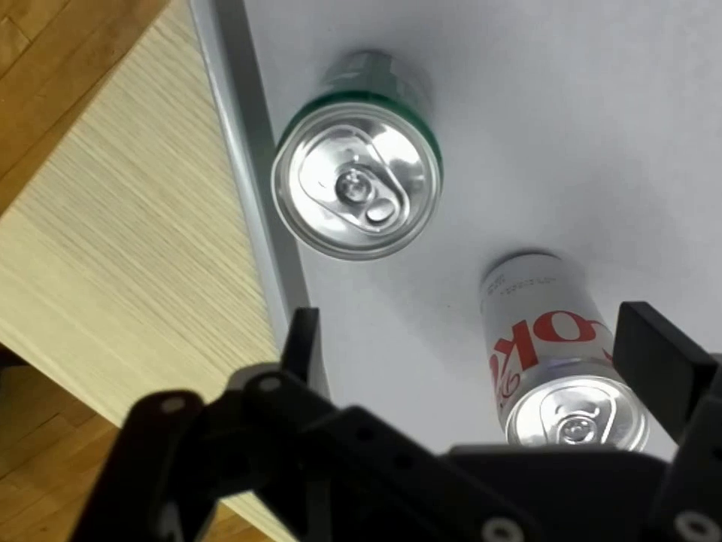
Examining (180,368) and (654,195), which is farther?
(180,368)

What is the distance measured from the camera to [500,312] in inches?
10.14

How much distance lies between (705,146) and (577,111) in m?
0.063

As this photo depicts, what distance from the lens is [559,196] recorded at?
0.275 meters

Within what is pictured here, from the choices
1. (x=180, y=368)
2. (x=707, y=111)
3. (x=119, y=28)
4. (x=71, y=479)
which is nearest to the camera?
(x=707, y=111)

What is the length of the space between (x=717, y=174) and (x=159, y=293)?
1.001 ft

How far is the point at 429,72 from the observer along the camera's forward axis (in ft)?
0.834

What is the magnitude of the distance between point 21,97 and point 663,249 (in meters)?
1.189

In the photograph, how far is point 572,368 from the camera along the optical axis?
20.4cm

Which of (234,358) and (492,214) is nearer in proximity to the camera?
(492,214)

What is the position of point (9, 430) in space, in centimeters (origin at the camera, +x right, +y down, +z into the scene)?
(-93.2, 42.2, 146.7)

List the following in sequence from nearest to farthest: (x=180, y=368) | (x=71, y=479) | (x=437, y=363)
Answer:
(x=437, y=363) < (x=180, y=368) < (x=71, y=479)

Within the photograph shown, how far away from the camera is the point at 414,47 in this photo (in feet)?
0.822

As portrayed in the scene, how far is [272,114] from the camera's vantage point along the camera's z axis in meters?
0.270

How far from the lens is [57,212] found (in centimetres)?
31.1

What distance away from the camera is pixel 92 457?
1484 millimetres

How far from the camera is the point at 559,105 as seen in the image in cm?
25.5

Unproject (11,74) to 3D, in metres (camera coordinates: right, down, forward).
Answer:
(-0.673, -0.378, 1.060)

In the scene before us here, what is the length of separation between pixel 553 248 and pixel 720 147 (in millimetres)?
88

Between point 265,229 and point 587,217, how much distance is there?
0.166 m

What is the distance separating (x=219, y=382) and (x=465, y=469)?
0.292 metres

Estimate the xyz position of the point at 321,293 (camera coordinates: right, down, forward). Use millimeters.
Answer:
(-23, 13, 316)
